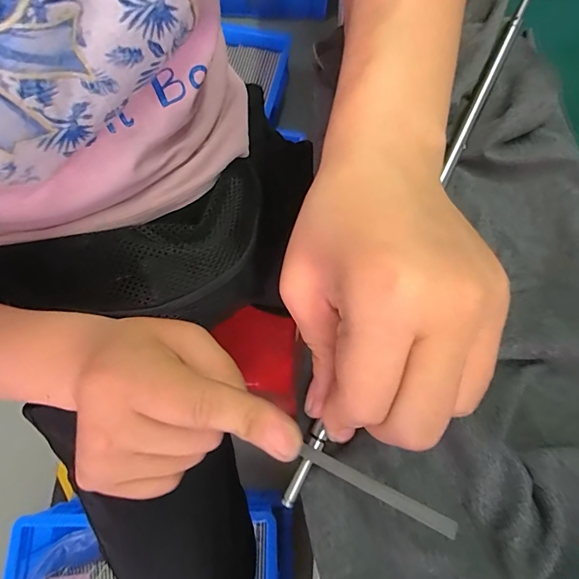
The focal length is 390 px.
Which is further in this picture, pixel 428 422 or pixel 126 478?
pixel 126 478

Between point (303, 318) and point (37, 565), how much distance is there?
750mm

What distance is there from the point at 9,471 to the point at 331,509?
6.668 feet

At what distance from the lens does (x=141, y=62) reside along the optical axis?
0.205 metres

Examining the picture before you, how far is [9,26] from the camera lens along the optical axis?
0.155 m

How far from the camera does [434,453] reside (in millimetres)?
158

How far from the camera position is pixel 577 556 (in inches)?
5.72

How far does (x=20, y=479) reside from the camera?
1.672 m

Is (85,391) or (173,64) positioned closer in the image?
(85,391)

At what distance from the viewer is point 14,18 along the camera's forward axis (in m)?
0.154

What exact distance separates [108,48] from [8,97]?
5.0cm

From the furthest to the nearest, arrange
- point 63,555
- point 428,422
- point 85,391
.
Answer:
point 63,555 → point 85,391 → point 428,422

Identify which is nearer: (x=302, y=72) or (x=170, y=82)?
(x=170, y=82)

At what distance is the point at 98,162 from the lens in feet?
0.822

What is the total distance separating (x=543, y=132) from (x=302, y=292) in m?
0.153

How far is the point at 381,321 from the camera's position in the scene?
0.111m

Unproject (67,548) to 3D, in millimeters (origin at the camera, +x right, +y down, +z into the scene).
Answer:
(-368, 429, 655)

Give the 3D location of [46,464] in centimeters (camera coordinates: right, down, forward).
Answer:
(-108.9, 78.2, 176.8)

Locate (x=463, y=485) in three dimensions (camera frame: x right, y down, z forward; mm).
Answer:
(67, 75, 152)

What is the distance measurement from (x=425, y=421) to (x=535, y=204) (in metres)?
0.134

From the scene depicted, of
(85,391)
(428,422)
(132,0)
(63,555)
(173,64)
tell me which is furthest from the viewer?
(63,555)

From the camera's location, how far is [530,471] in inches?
5.80

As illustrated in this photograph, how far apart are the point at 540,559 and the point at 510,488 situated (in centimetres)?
2.3
